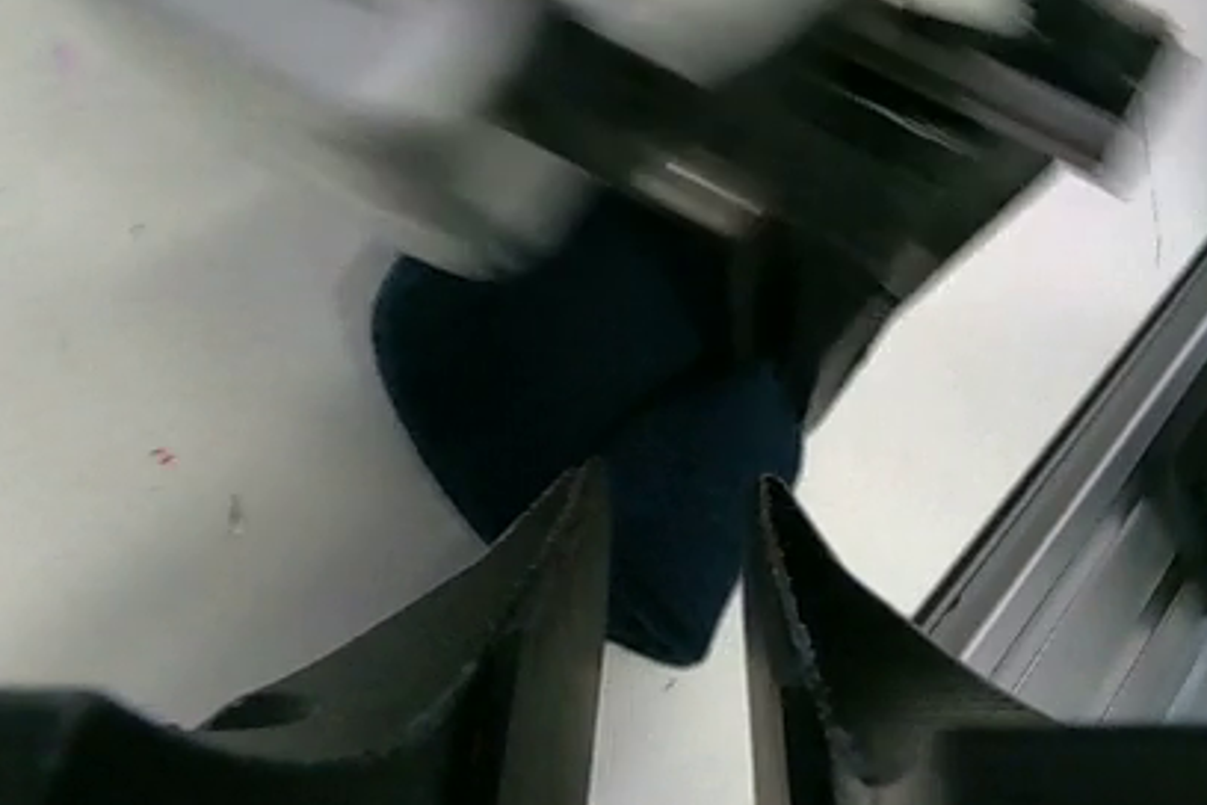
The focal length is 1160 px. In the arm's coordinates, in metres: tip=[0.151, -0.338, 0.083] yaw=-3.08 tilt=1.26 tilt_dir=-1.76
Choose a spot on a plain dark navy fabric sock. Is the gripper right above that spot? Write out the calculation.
Plain dark navy fabric sock: pixel (578, 359)
Where the gripper would land: (436, 550)
Gap right in the picture ≈ 0.017 m
Gap up in the picture ≈ 0.035 m
Picture right, in the arm's axes = (cos(yaw), sin(yaw)) = (cos(-3.08), sin(-3.08)) = (-0.998, -0.062)
Picture up, in the arm's axes = (-sin(yaw), cos(yaw)) = (0.062, -0.998)
Move = gap right · picture right + gap up · picture up = 0.017 · (-0.998, -0.062) + 0.035 · (0.062, -0.998) = (-0.015, -0.036) m
Goal = tip + move = (0.151, -0.338) + (-0.015, -0.036) = (0.136, -0.374) m
Length of the move = √((-0.015)² + (-0.036)²) = 0.039 m
Lined up (within 0.02 m)? 0.039 ≥ 0.02, so no
